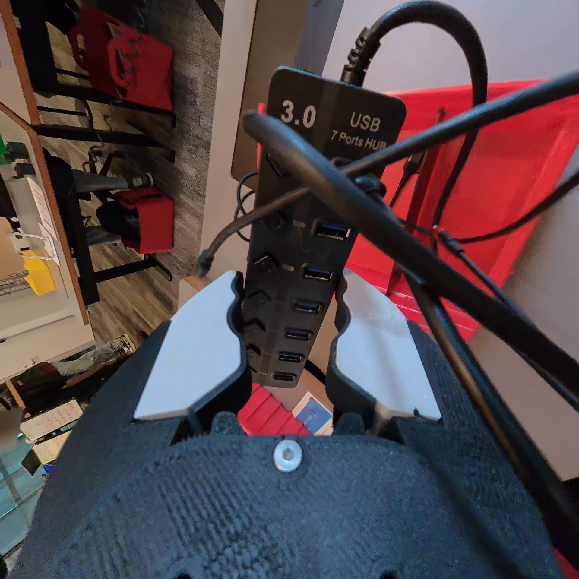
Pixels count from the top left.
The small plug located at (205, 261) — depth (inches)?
Roughly 5.2 in.
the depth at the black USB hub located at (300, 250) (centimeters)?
It's 11.0 cm away.
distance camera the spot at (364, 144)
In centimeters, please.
I'd estimate 8.7 cm.
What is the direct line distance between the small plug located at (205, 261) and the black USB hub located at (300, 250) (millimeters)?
That's roughly 55 mm.
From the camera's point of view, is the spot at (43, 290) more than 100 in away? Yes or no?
no
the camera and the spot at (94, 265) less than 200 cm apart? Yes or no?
no
